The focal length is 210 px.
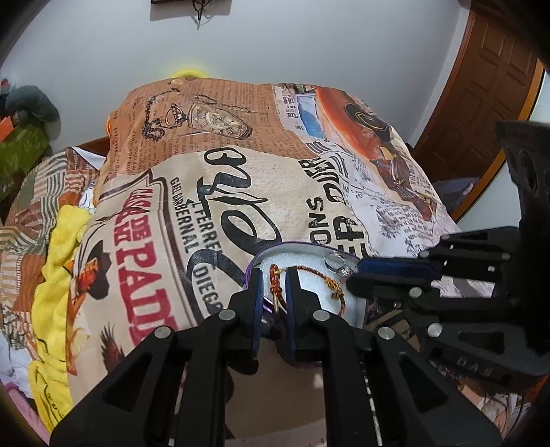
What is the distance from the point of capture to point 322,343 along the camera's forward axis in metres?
0.067

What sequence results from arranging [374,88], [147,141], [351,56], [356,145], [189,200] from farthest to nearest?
1. [374,88]
2. [351,56]
3. [356,145]
4. [147,141]
5. [189,200]

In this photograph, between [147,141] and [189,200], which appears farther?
[147,141]

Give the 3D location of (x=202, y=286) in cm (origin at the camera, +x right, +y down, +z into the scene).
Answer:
(-5.9, 5.2, 15.8)

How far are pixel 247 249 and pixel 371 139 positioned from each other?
1.592 feet

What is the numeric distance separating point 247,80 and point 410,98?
1.449 meters

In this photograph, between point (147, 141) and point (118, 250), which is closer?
point (118, 250)

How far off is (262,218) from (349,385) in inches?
6.71

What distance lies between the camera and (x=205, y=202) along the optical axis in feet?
0.656

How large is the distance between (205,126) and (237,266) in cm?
29.0

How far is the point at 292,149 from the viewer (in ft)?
1.169

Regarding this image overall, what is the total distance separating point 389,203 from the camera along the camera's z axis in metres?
0.283

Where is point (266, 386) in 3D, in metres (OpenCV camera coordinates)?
(-0.007, 0.118, 0.118)

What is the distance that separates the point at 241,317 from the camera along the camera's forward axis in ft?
0.261

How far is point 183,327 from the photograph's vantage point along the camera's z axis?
5.09 inches

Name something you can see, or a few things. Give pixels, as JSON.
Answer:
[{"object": "ring", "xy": [344, 272]}, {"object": "wooden door", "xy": [481, 113]}]

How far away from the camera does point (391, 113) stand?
1486 mm

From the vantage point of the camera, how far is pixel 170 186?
252 millimetres
